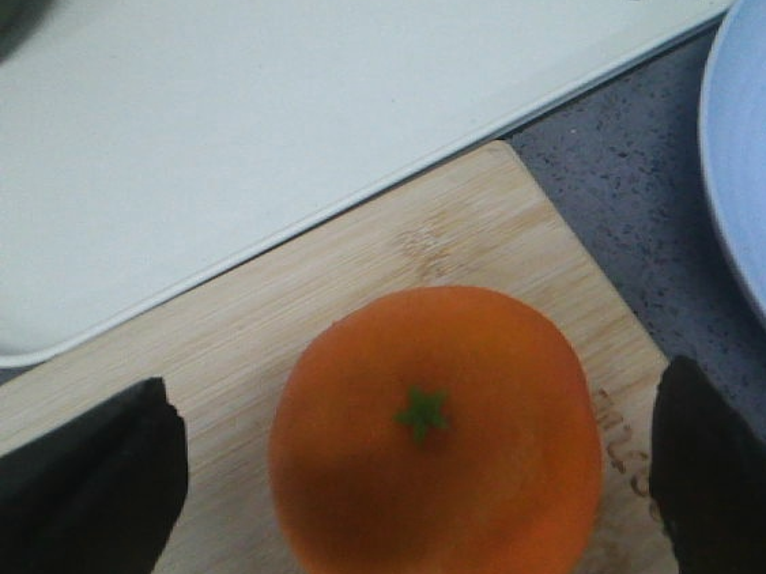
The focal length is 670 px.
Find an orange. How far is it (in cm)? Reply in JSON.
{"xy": [437, 454], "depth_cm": 12.6}
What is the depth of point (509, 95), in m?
0.238
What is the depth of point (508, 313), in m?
0.146
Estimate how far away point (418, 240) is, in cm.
20.6
